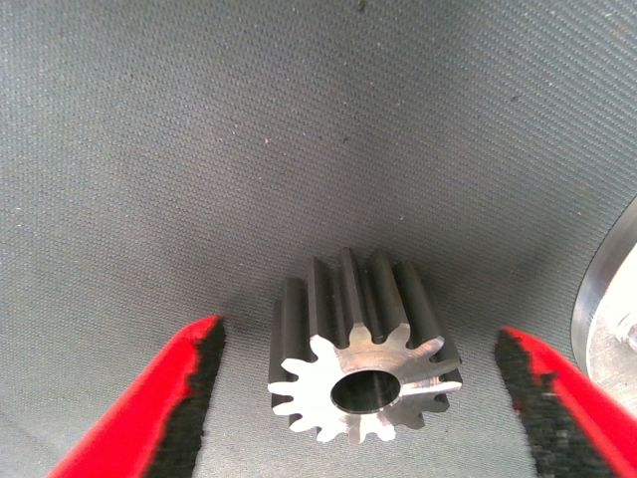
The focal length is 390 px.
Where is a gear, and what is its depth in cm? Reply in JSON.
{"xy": [383, 367], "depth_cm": 7.6}
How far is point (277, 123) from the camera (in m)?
0.073
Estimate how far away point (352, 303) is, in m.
0.075
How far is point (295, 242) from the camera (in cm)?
8.8
